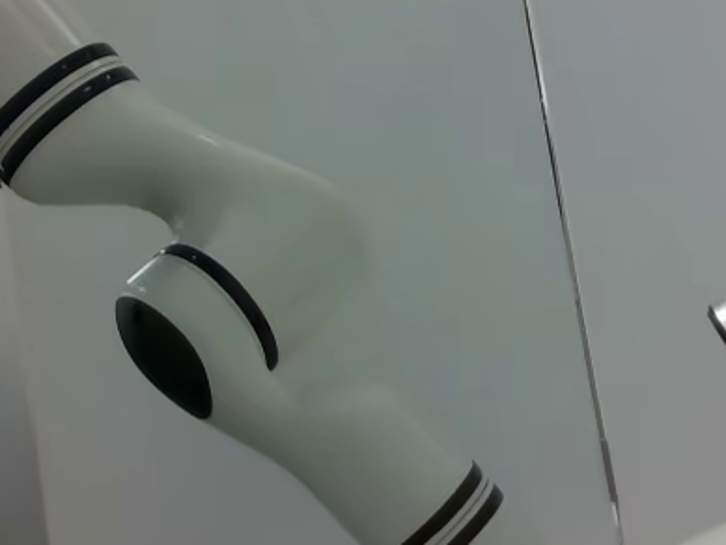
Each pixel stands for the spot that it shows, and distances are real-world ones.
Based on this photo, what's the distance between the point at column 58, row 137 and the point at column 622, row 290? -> 453 millimeters
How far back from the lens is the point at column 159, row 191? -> 491 millimeters
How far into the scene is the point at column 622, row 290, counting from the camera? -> 796 millimeters
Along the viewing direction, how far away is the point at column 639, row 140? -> 803 millimeters
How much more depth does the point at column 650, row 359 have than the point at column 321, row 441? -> 283 millimeters
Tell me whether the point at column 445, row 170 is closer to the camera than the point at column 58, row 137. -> no
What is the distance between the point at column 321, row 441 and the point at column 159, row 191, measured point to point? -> 133 millimeters
